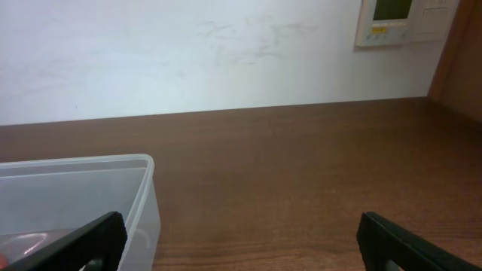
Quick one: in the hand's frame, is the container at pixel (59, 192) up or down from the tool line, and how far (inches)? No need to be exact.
4 inches down
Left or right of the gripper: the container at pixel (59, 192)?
left
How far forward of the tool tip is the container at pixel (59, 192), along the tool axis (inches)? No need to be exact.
6 inches
